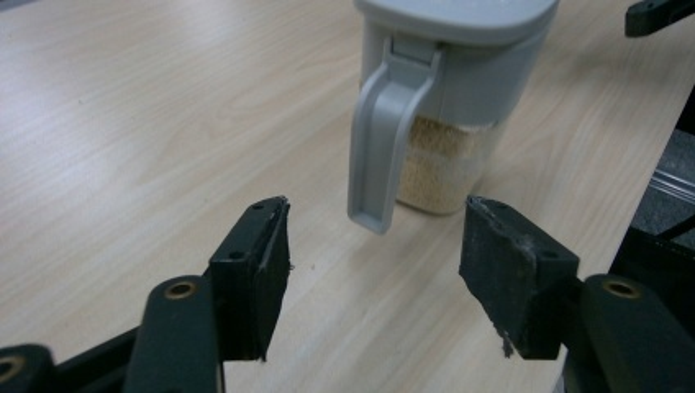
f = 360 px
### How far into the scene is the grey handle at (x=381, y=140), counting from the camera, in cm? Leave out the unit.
14.2

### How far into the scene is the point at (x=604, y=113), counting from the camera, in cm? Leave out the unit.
26.8

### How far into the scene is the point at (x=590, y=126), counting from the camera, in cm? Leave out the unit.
25.8

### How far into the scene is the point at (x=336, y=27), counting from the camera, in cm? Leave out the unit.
35.8

